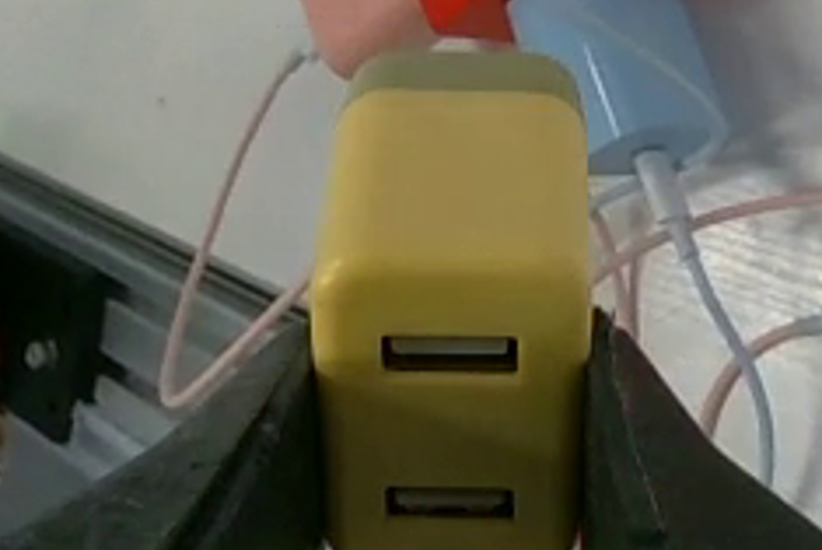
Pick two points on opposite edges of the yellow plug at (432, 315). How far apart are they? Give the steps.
True size ≈ 2.5 cm
Edge pixels: (313, 315), (589, 315)
Apparent size = 589 - 313 = 276 px
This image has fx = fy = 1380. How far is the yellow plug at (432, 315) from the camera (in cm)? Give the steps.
Distance = focal length × true size / apparent size = 1380 × 2.5 / 276 = 12.5 cm
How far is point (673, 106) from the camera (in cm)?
29.8
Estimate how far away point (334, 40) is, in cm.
35.0
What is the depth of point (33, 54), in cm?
55.6
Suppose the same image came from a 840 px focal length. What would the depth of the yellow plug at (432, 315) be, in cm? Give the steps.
Distance = focal length × true size / apparent size = 840 × 2.5 / 276 = 7.6 cm
